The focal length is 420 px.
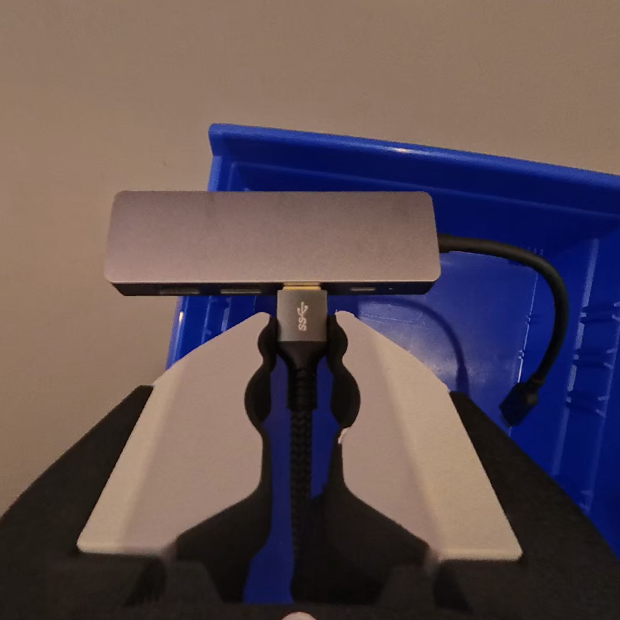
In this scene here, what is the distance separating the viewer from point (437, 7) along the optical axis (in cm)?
30.9

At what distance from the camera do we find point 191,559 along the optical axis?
6.0 cm

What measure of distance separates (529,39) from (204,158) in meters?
0.232

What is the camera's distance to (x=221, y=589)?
0.821ft

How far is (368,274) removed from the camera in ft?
0.424

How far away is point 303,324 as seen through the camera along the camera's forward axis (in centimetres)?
12.5

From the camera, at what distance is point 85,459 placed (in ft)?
0.240

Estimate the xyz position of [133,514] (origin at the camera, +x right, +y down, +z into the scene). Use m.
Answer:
(-0.028, 0.033, 0.064)

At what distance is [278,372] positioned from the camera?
284 millimetres

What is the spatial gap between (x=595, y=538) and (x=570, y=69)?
0.331m

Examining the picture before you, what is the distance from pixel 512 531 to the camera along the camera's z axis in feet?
0.208

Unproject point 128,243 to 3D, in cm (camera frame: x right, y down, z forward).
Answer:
(-5.5, -1.9, 13.0)

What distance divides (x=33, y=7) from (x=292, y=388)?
1.197ft

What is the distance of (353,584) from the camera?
0.355 ft

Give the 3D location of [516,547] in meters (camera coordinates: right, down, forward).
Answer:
(0.031, 0.036, 0.061)

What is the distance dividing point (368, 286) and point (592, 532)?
84mm
